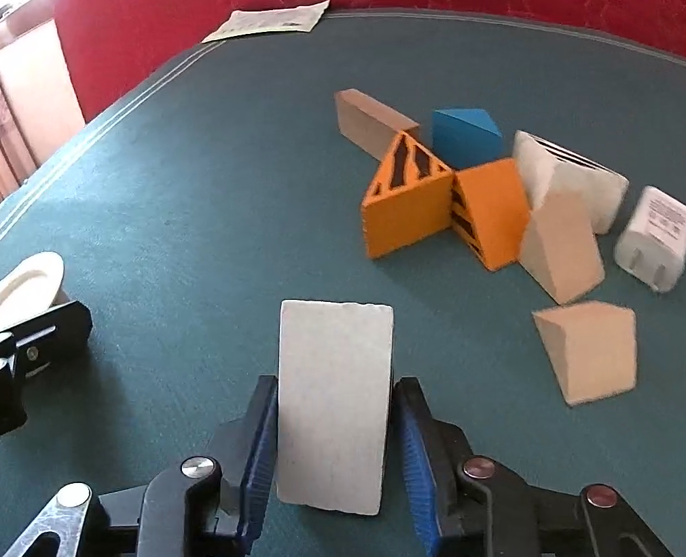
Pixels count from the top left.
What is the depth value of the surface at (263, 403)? approximately 10.4 cm
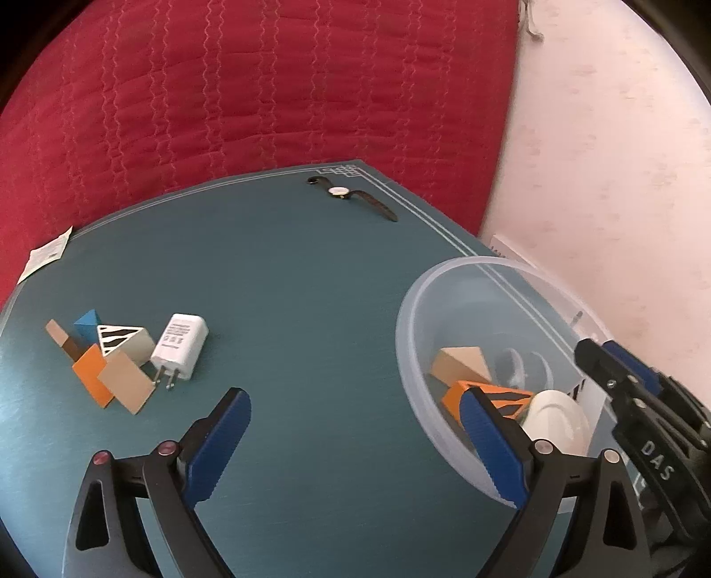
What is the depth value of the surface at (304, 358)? approximately 19.0 cm
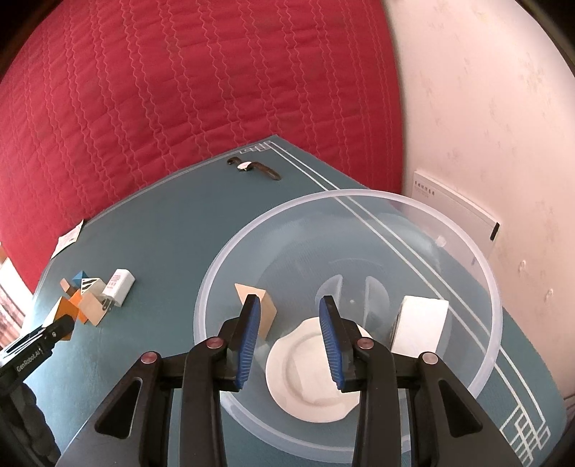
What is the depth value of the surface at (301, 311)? approximately 16.8 cm
